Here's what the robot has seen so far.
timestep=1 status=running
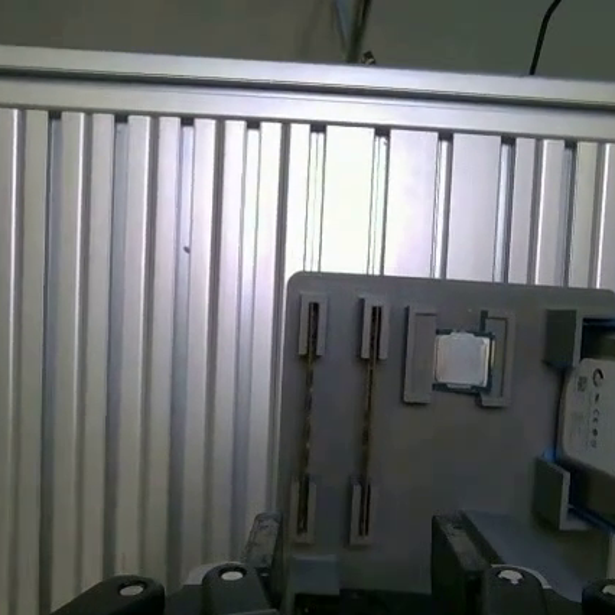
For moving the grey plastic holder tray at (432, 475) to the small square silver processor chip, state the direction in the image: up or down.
up
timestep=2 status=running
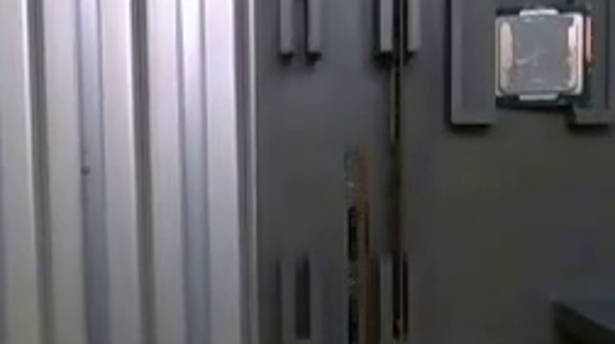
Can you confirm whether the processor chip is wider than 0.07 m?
Nope
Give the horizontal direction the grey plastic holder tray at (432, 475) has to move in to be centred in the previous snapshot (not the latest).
left
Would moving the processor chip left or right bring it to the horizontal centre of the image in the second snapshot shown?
left
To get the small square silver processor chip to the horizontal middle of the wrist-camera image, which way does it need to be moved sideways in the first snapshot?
left
